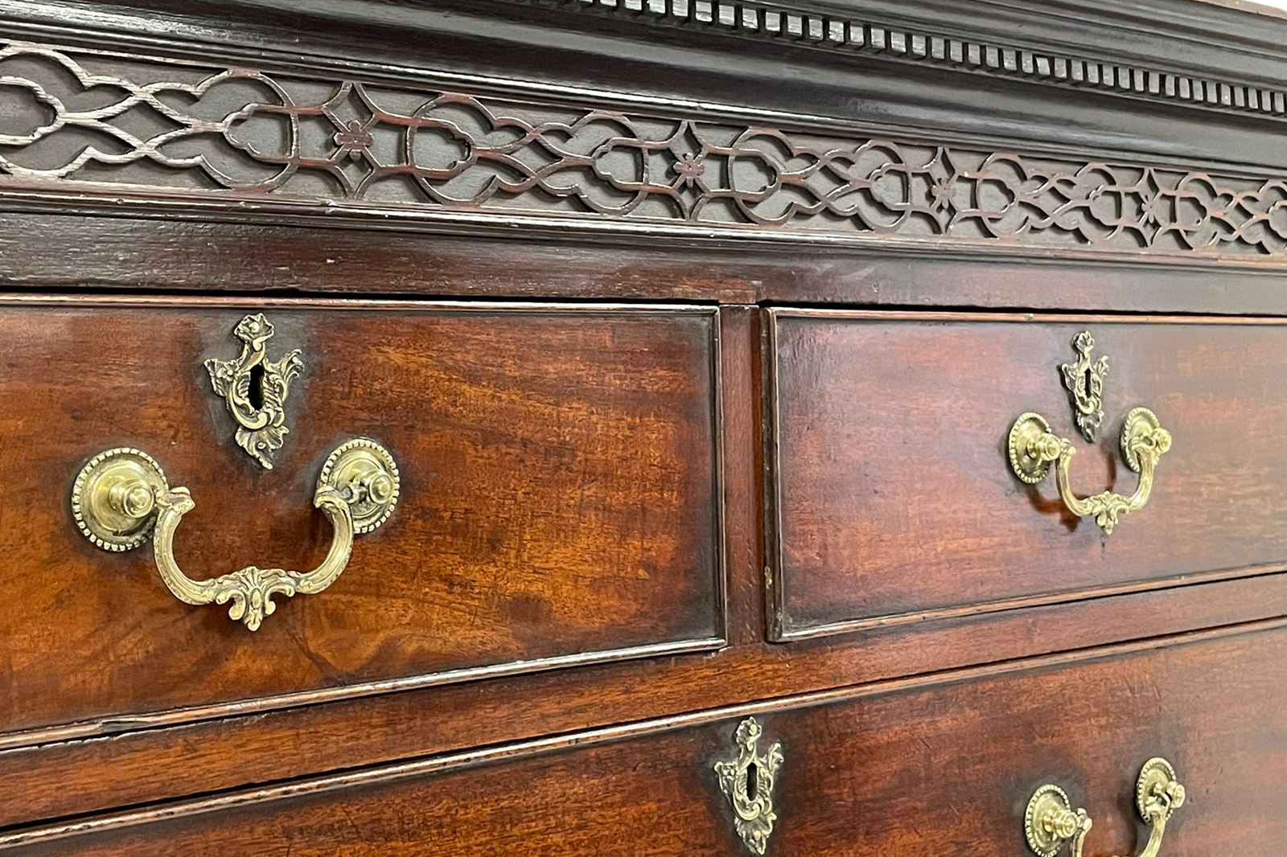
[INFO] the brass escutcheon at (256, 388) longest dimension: 5.7 centimetres
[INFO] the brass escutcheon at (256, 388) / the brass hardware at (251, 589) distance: 7.3 centimetres
